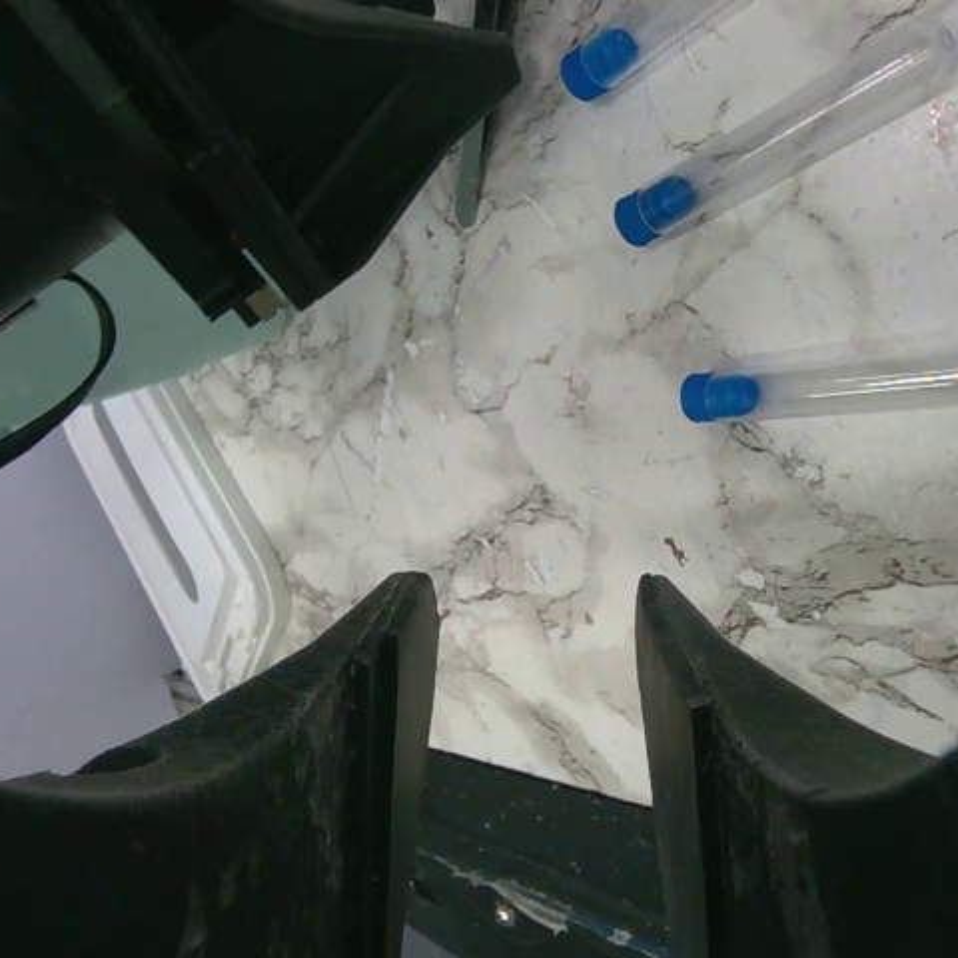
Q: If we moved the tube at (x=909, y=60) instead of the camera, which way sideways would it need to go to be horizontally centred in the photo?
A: Left
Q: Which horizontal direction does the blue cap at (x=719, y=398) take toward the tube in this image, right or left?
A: Right
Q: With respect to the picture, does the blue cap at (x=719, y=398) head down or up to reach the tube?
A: Up
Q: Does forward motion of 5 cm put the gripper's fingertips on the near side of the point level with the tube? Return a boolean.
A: True
